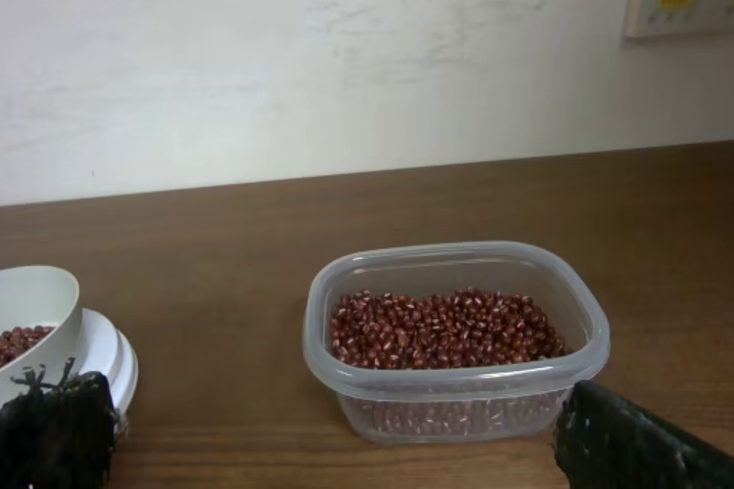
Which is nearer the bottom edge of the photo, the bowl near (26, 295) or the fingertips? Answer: The fingertips are closer to the bottom edge than the bowl near (26, 295).
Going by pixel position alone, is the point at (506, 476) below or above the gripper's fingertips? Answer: The point at (506, 476) appears below the gripper's fingertips in the picture.
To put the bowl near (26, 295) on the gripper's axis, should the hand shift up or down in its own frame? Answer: It's down.
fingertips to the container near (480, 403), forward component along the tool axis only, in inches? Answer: The container near (480, 403): 4 in.
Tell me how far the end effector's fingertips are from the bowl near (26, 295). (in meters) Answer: That's about 0.32 m.
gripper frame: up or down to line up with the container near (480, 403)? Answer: Shift down.
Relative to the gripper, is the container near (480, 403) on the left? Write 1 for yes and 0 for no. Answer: 0
